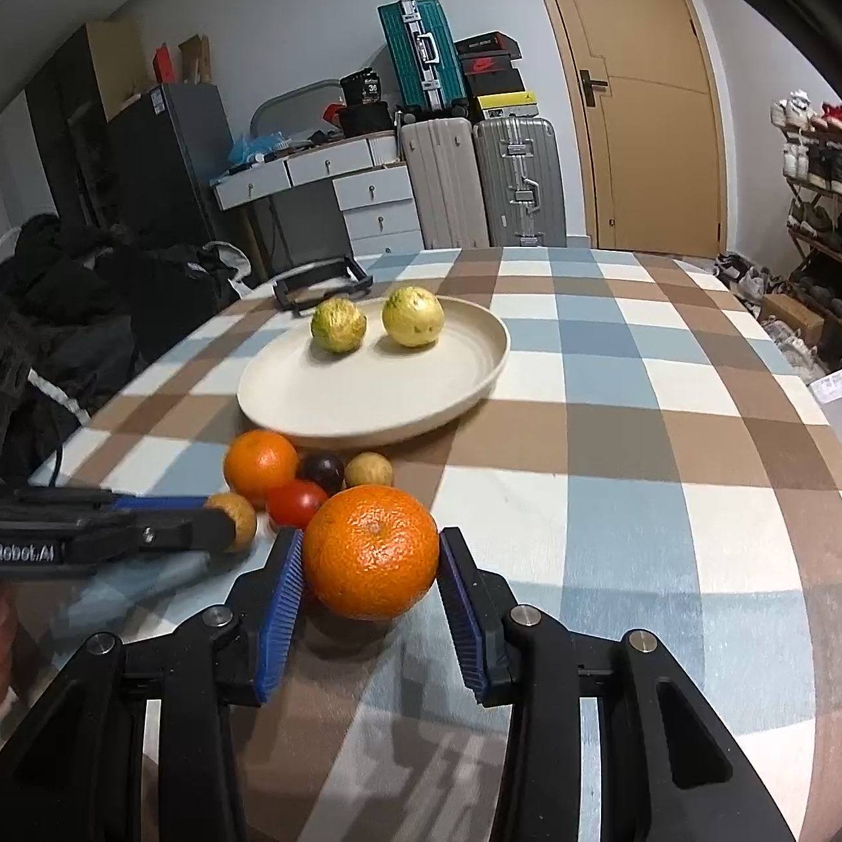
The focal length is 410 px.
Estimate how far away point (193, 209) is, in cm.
171.3
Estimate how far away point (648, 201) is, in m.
1.540
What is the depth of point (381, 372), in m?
0.299
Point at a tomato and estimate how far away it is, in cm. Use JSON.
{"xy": [293, 504], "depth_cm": 18.3}
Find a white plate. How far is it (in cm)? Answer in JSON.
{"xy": [377, 394], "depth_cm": 27.8}
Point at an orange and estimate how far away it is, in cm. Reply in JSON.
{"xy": [370, 543], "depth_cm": 10.2}
